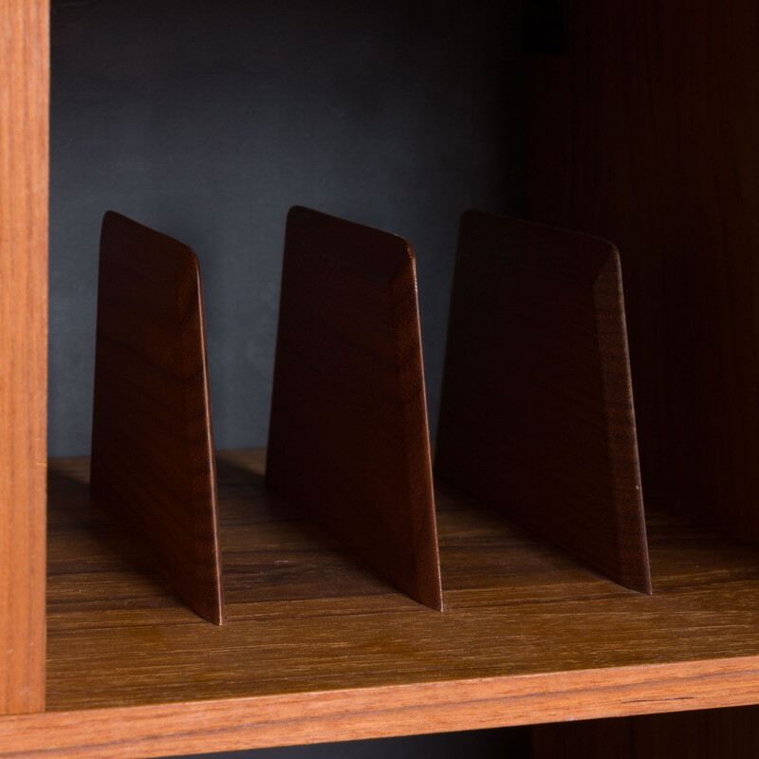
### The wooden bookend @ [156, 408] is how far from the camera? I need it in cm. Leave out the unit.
83.0

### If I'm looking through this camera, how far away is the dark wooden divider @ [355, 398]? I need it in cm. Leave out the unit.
86.1

